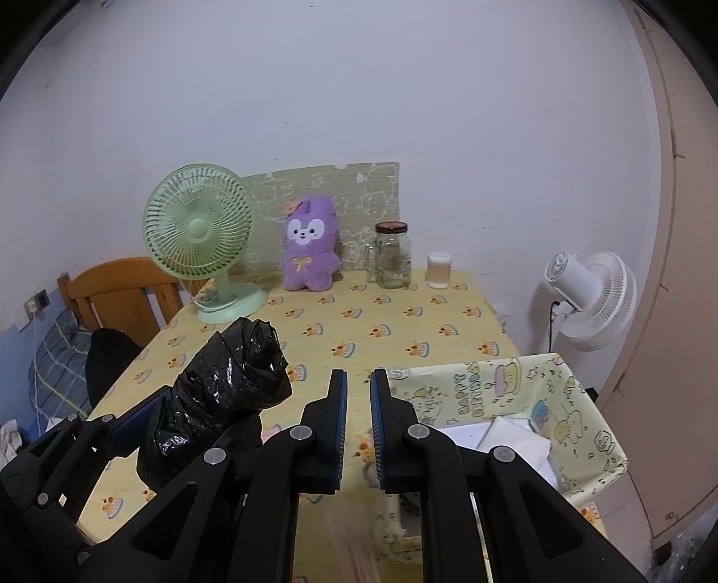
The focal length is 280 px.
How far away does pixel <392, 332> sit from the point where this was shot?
About 47.1 cm.
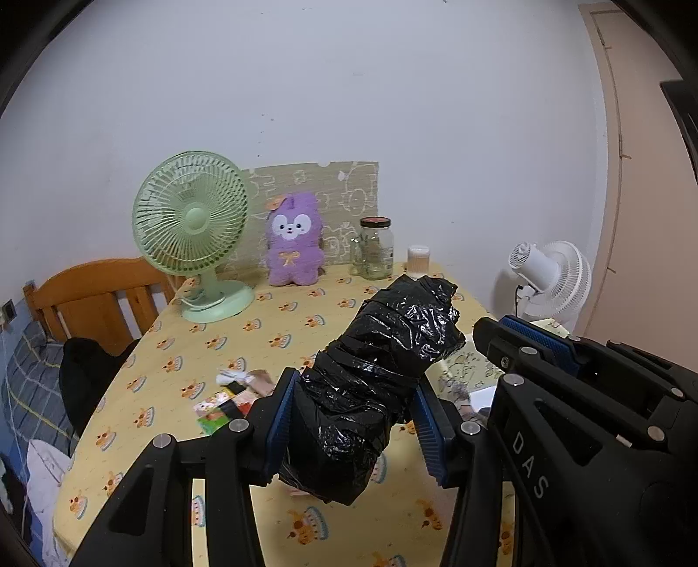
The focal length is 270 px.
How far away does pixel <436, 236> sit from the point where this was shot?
About 74.3 cm.
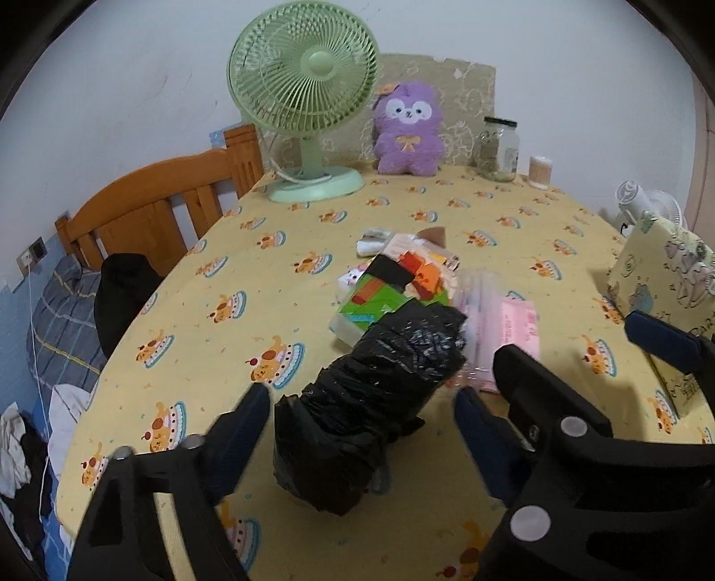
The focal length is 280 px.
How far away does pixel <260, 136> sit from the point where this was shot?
About 51.7 cm.
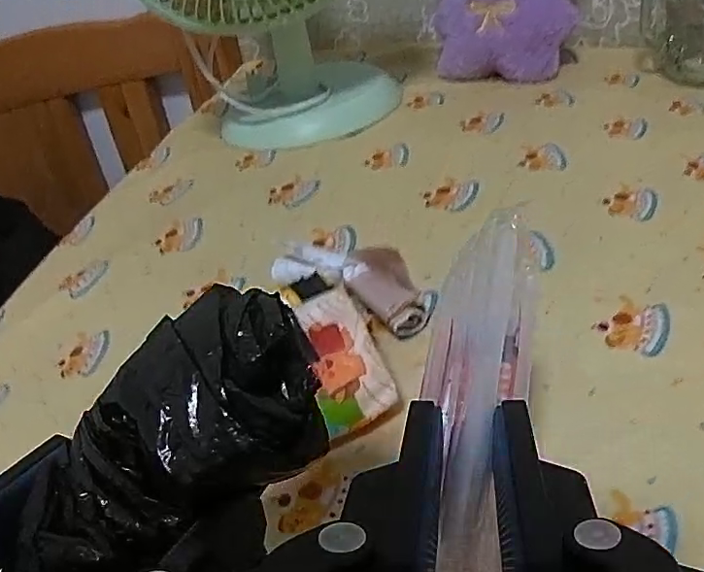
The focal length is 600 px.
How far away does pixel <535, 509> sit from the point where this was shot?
About 8.4 cm.
